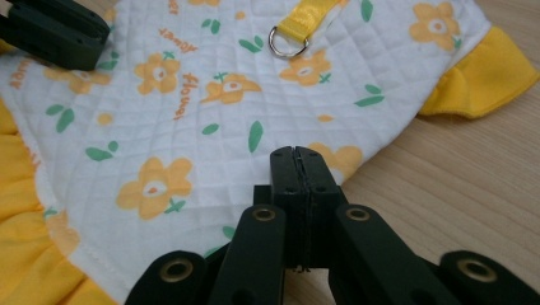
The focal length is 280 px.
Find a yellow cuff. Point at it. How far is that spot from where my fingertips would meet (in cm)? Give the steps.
Where the fingertips would meet: pixel (291, 168), depth ≈ 11.2 cm
Yellow cuff: pixel (493, 74), depth ≈ 13.6 cm
Ahead = object depth − fingertip depth = 13.6 − 11.2 = 2.4 cm
Right of the fingertips ≈ 10.2 cm
Down from the fingertips ≈ -4.5 cm
Total distance = √(ahead² + right² + down²) = √(2.4² + 10.2² + (-4.5)²) = 11.4 cm
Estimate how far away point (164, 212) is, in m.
0.109
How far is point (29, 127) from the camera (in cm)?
14.1
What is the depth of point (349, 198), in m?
0.123
